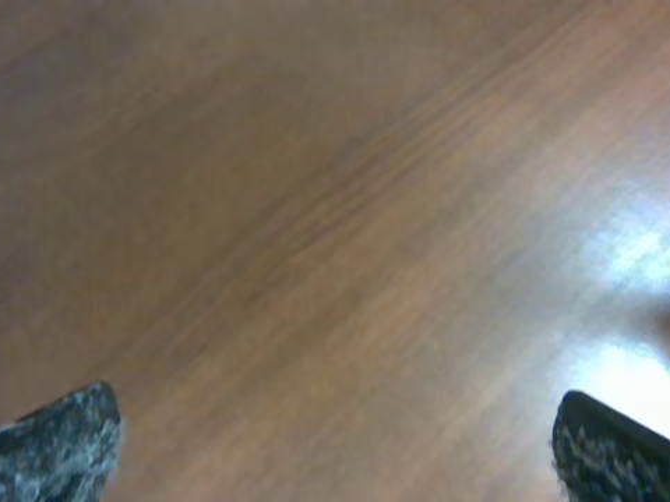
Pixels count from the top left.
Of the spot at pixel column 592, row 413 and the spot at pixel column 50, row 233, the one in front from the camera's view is the spot at pixel column 592, row 413.
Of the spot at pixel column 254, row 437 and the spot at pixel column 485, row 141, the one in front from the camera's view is the spot at pixel column 254, row 437.
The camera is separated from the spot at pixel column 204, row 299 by 33.3 centimeters.
